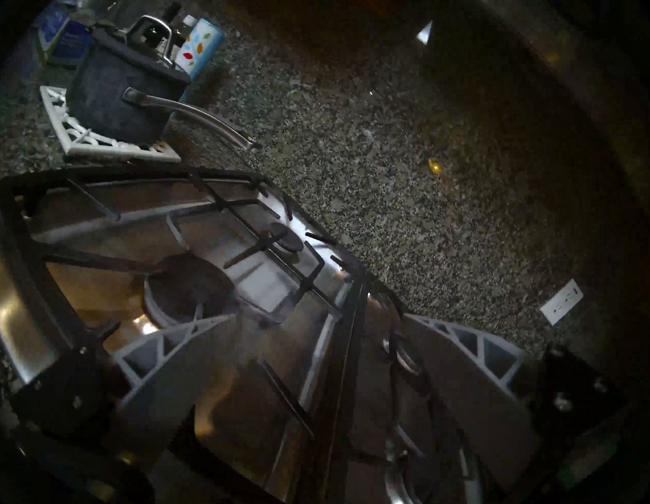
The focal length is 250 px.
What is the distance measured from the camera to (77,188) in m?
0.164

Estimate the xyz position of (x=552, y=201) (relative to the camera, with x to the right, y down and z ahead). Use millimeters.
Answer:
(503, -110, 475)

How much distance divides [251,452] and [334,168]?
0.538 meters

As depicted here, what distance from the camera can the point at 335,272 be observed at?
1.388 feet

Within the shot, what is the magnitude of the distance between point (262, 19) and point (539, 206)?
0.771 meters

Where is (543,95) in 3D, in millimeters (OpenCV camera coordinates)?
(467, -331, 418)

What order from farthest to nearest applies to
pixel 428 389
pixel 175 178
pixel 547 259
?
pixel 547 259
pixel 428 389
pixel 175 178

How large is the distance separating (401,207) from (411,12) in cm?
43.0

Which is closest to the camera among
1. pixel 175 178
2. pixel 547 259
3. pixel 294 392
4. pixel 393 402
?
pixel 294 392

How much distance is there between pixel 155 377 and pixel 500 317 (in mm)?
704

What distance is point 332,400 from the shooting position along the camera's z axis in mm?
197

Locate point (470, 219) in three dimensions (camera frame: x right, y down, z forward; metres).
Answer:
(0.320, -0.071, 0.529)

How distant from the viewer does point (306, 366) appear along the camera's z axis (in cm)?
22.6

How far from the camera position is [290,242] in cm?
38.0

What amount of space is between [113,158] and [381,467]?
1.424 ft

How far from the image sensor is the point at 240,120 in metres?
0.580

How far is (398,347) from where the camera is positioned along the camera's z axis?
0.373m

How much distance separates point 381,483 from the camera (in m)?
0.172

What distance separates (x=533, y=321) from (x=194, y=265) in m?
0.731

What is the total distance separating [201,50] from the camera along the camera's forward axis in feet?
1.399

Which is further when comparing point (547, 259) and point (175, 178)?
point (547, 259)

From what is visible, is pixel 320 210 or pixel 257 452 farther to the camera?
pixel 320 210

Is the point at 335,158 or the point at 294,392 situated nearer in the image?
the point at 294,392
